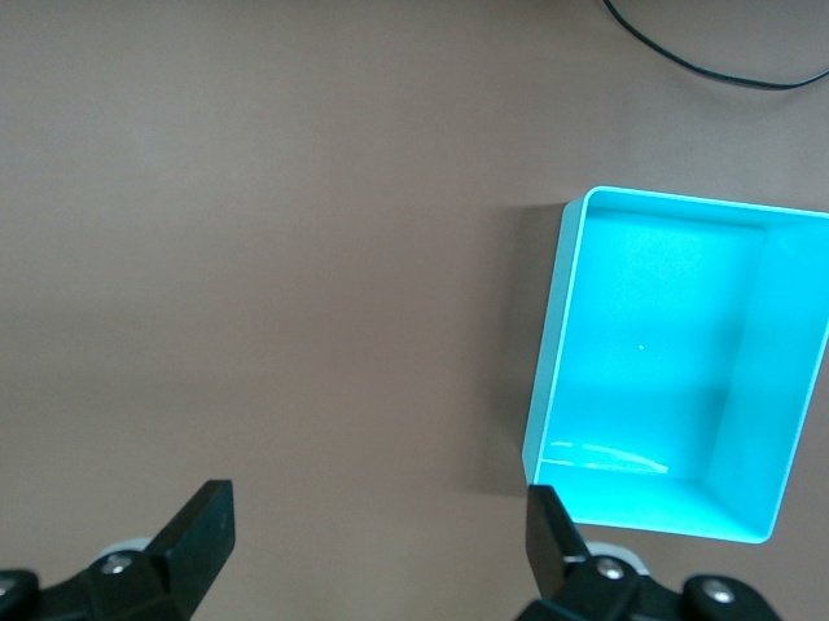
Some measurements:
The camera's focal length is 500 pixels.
| distance camera to the blue box at pixel (551, 388) | 18.3 inches. |
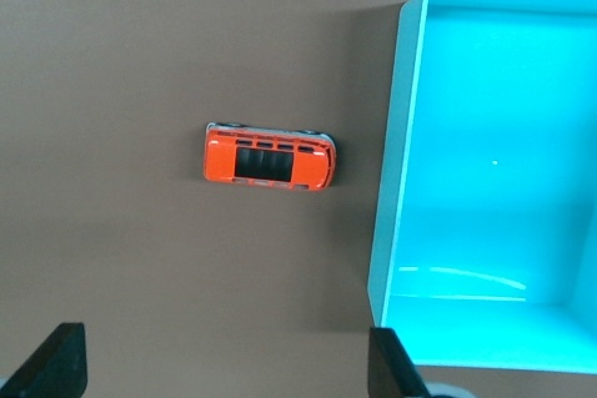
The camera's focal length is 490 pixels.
| distance camera to the bus at pixel (271, 159) | 16.7 inches. |
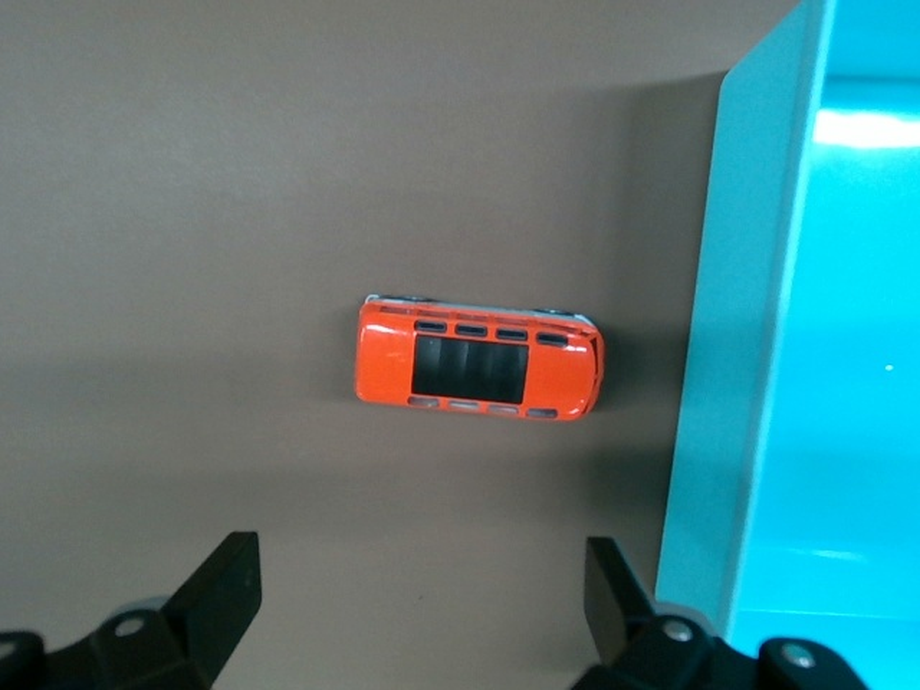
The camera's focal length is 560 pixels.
| distance camera to the bus at pixel (476, 358) | 9.8 inches. |
